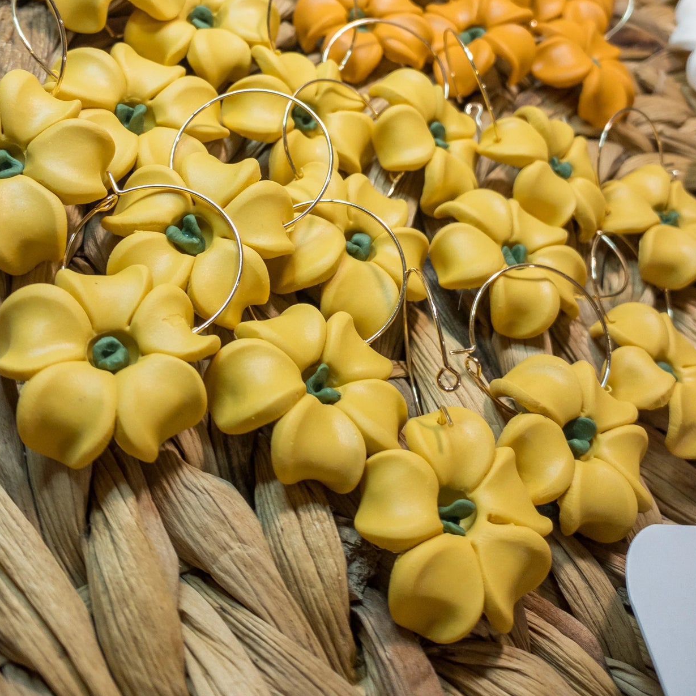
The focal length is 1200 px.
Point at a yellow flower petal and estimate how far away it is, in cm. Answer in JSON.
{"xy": [438, 589], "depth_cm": 15.8}
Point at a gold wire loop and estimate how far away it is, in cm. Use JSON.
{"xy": [163, 187], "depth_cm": 17.6}
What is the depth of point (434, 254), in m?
0.195
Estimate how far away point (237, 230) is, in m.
0.174
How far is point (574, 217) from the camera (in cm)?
21.3
